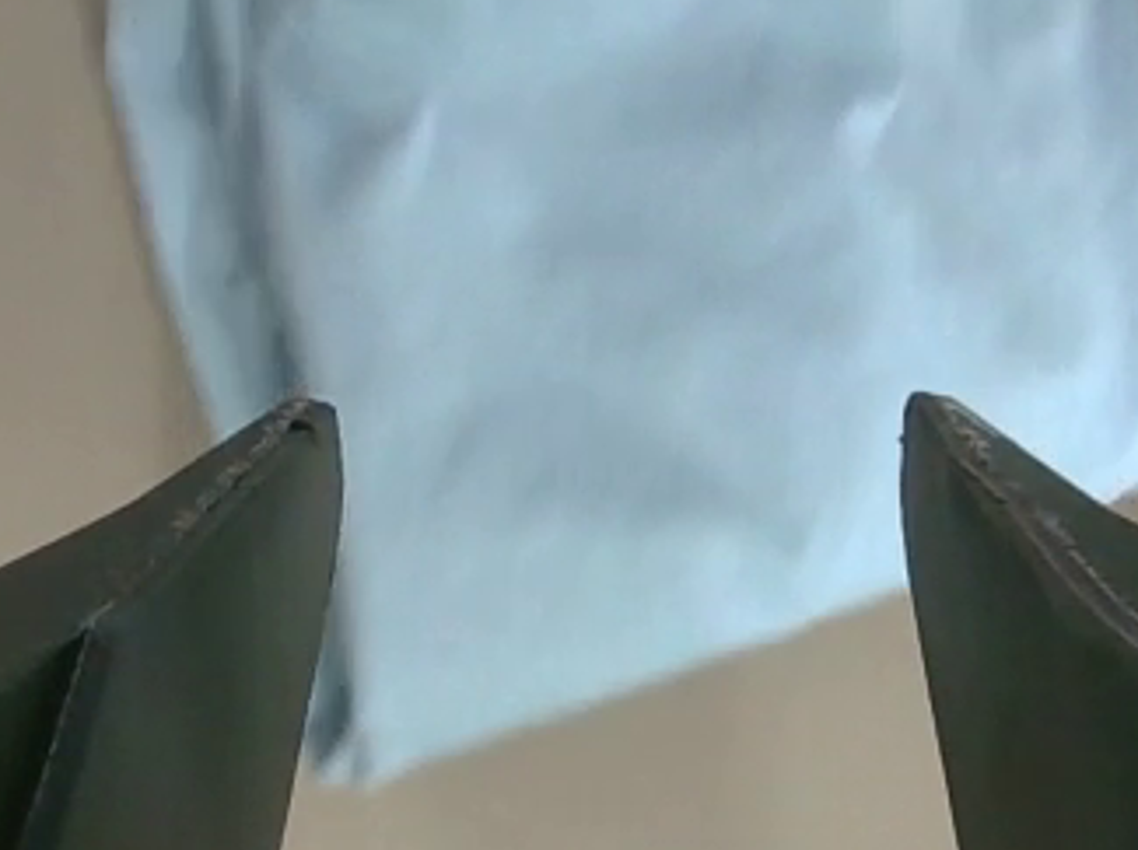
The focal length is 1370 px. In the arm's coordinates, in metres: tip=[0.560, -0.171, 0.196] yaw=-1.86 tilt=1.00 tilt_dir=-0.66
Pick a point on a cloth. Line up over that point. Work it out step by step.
Cloth: at (607, 131)
Spot straight below the gripper: (277, 373)
Gap right in the picture ≈ 0.068 m
Gap up in the picture ≈ 0.051 m
Picture right, in the arm's axes = (cos(yaw), sin(yaw)) = (cos(-1.86), sin(-1.86)) = (-0.285, -0.958)
Picture up, in the arm's axes = (-sin(yaw), cos(yaw)) = (0.958, -0.285)
Move = gap right × picture right + gap up × picture up = 0.068 × (-0.285, -0.958) + 0.051 × (0.958, -0.285) = (0.029, -0.080) m
Target = tip + move = (0.560, -0.171) + (0.029, -0.080) = (0.589, -0.251) m
Length of the move = √(0.029² + (-0.080)²) = 0.085 m
Lined up before the move (within 0.02 m)? 0.085 ≥ 0.02, so no
